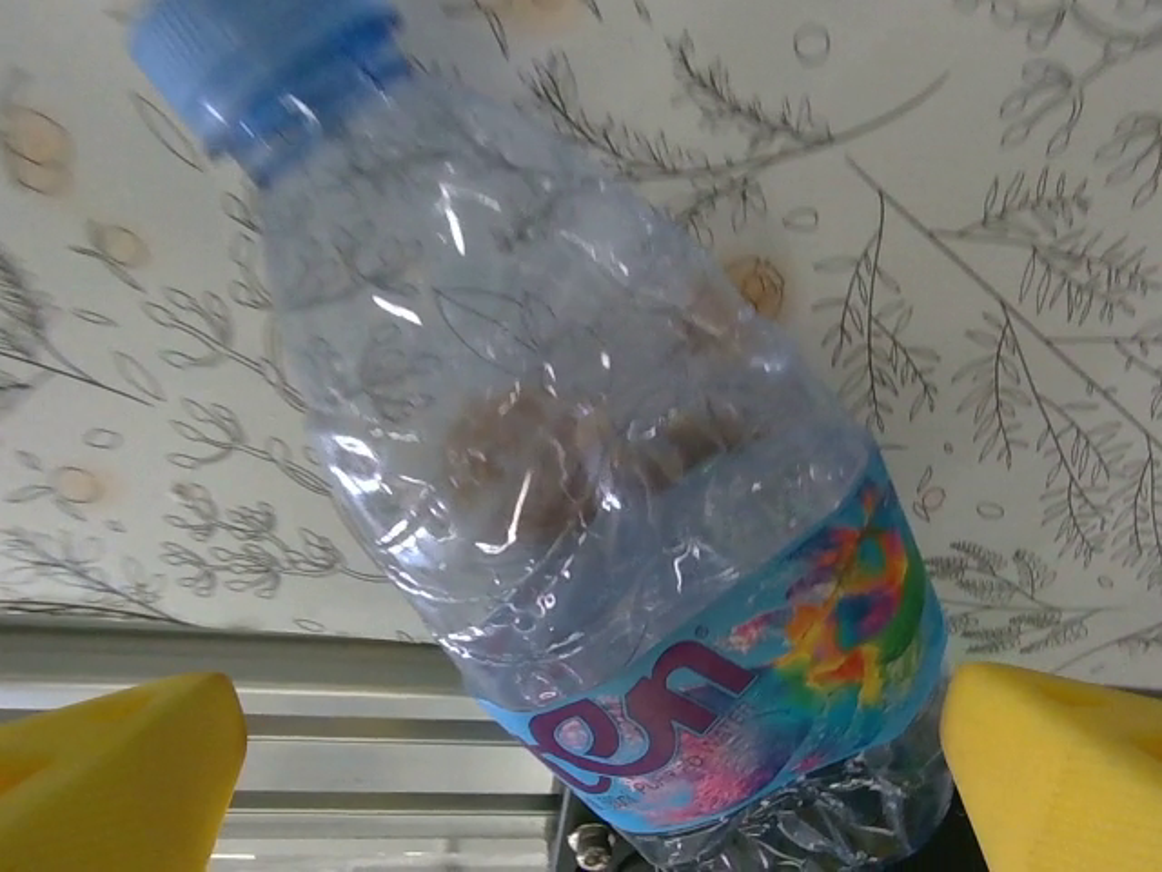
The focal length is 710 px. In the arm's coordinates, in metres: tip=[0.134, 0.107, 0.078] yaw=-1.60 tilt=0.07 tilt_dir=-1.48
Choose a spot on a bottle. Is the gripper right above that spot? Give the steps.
Bottle: at (643, 527)
Spot straight below the gripper: (580, 584)
Error right in the picture ≈ 0.012 m
Error up in the picture ≈ 0.007 m
Picture right, in the arm's axes = (cos(yaw), sin(yaw)) = (cos(-1.60), sin(-1.60)) = (-0.029, -1.000)
Picture up, in the arm's axes = (-sin(yaw), cos(yaw)) = (1.000, -0.029)
Move = error right * picture right + error up * picture up = 0.012 * (-0.029, -1.000) + 0.007 * (1.000, -0.029) = (0.007, -0.012) m
New position = tip + move = (0.134, 0.107) + (0.007, -0.012) = (0.141, 0.095) m
Distance to move = sqrt(0.007^2 + (-0.012)^2) = 0.014 m
Lined up (within 0.02 m)? 0.014 < 0.02, so yes
